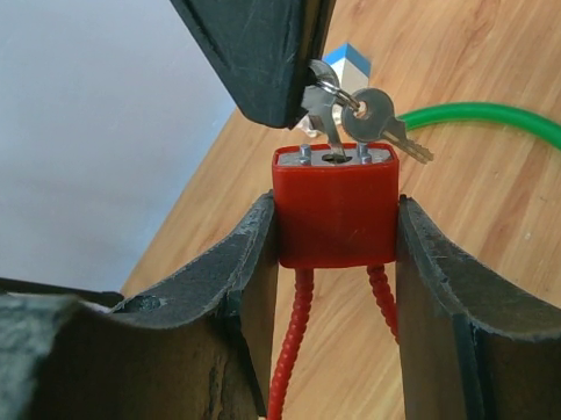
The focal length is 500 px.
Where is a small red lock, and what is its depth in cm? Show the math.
Pixel: (336, 198)
Edges: (275, 208), (397, 203)
Size in the image = √((397 - 275)² + (208 - 203)²) = 122 px
Physical size ≈ 3.2 cm
Depth = focal length × physical size / size in the image = 500 × 3.2 / 122 = 13.1 cm
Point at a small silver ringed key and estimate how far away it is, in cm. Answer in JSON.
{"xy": [373, 127], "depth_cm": 13.3}
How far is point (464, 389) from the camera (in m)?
0.062
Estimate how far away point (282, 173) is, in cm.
13.0
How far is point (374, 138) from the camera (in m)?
0.134
